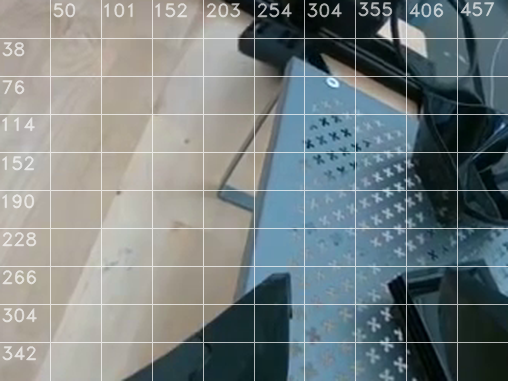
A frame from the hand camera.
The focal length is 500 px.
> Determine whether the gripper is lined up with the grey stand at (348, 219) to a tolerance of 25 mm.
Nope.
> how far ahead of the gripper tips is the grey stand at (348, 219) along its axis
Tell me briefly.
Roughly 154 mm ahead of the tips.
